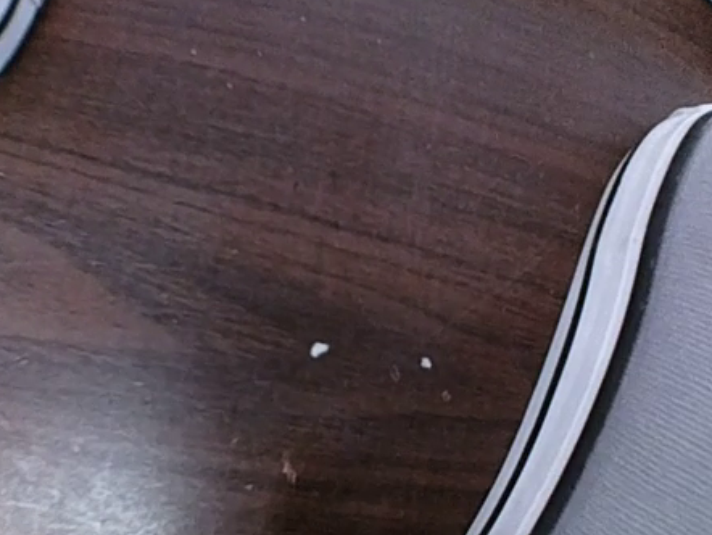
I'd like the distance from the camera to the spot at pixel x=519, y=506. Give it in m. Leave out the unit. 0.094
Report the depth value at the spot at pixel x=377, y=281. Give it in m. Leave out the unit. 0.107
Compute the depth of the spot at pixel x=524, y=464 in camera coordinates. Give it in m. Leave out the unit. 0.103
Can you tell if the spot at pixel x=298, y=447 is more than 0.06 metres away from the camera? Answer yes or no. Yes
